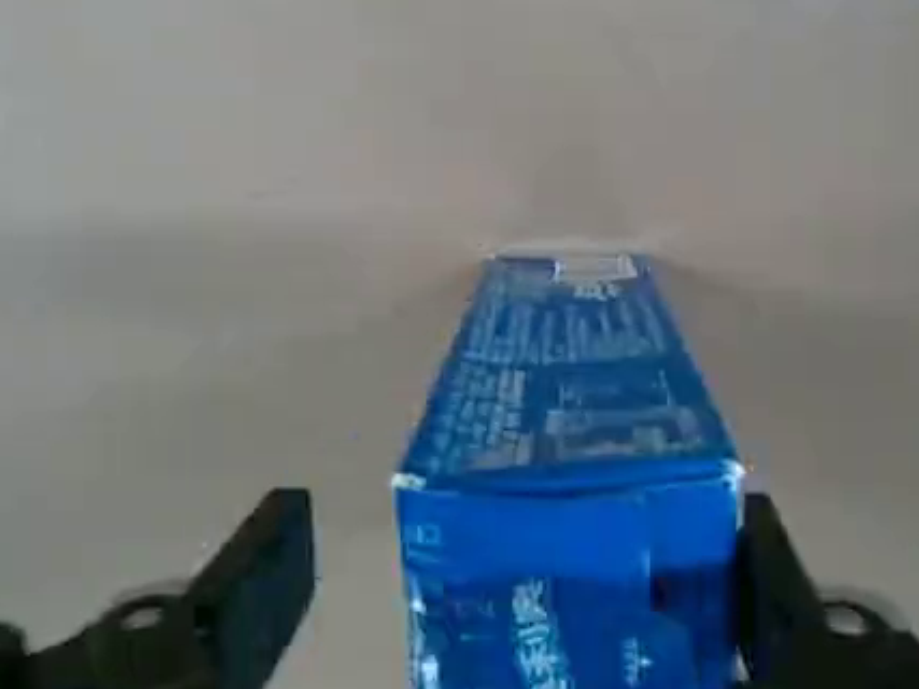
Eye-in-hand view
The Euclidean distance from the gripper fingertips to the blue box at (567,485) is 4.0 centimeters.
